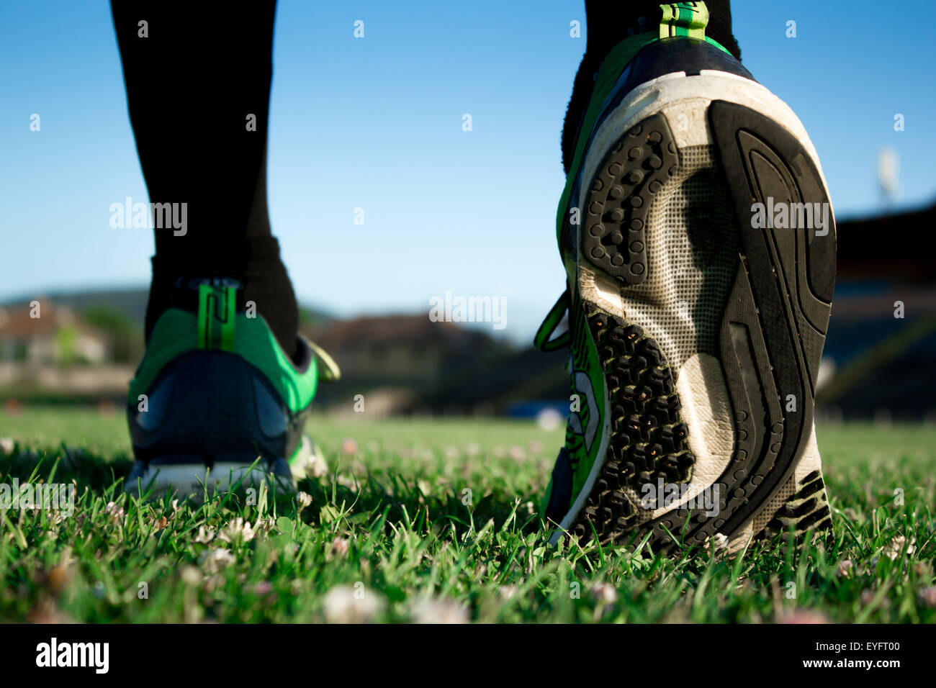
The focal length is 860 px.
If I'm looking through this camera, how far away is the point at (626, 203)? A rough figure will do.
360 mm
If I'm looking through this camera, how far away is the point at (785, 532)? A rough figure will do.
380 mm
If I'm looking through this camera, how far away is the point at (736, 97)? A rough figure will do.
355 mm
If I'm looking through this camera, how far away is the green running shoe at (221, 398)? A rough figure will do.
453 mm
